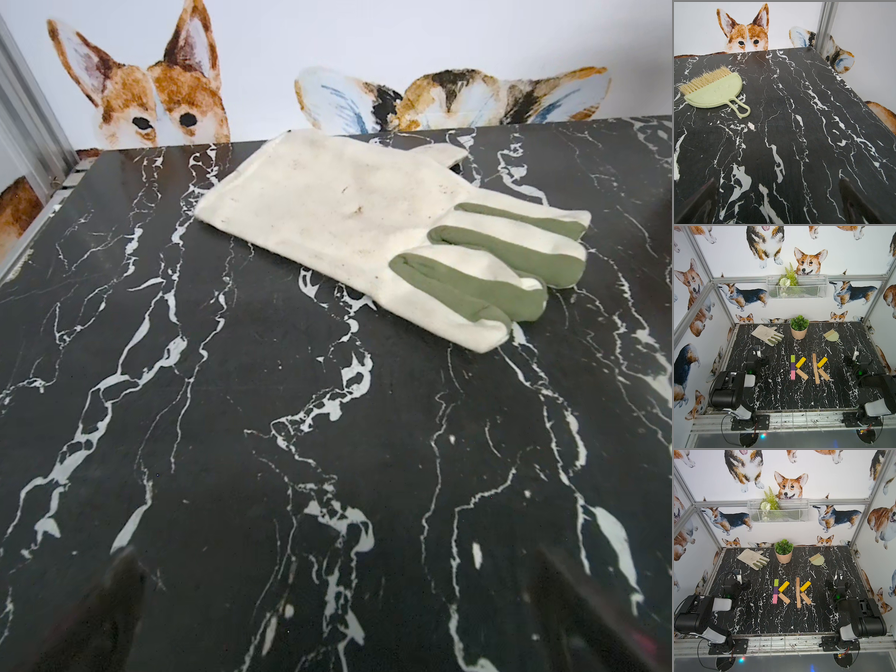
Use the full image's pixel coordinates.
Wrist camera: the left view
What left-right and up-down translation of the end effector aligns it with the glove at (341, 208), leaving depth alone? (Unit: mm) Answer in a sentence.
Adjust 2 millimetres left and 41 millimetres up.
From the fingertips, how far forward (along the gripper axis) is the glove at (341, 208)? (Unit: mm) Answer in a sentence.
I'd say 242 millimetres.
